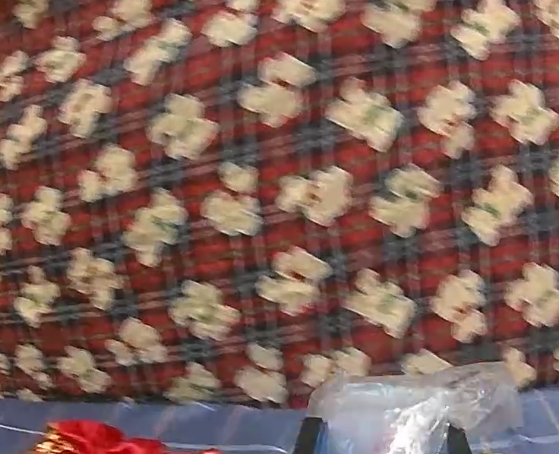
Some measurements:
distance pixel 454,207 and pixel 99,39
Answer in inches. 19
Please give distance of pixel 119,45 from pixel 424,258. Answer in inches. 18
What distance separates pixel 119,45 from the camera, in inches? 21
